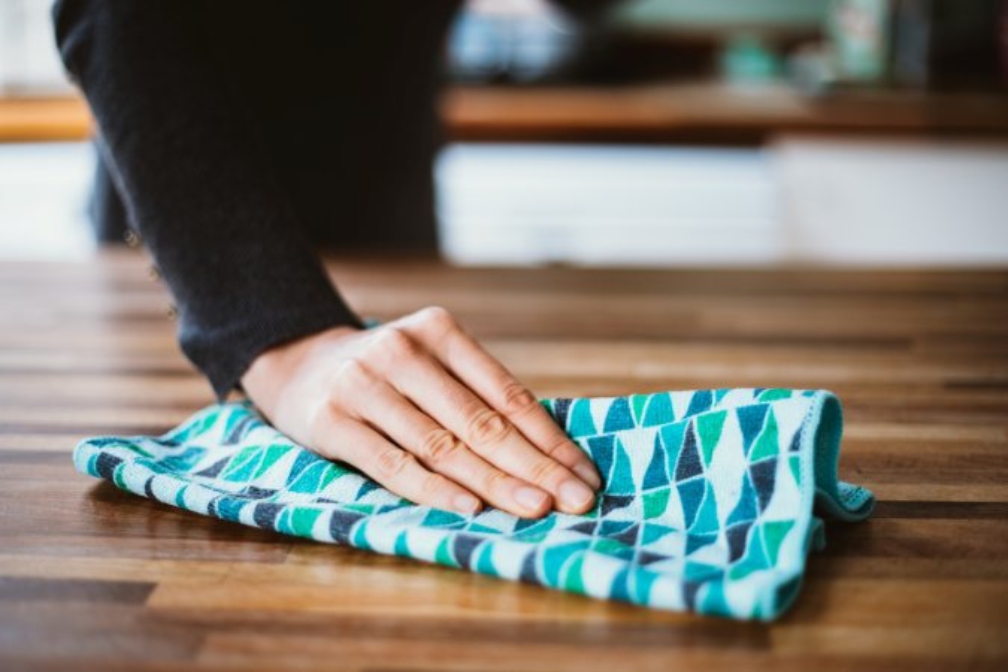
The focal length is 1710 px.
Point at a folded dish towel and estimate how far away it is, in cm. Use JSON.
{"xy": [641, 526], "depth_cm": 69.0}
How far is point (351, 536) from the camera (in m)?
0.681
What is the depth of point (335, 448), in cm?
75.9
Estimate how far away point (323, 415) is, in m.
0.770
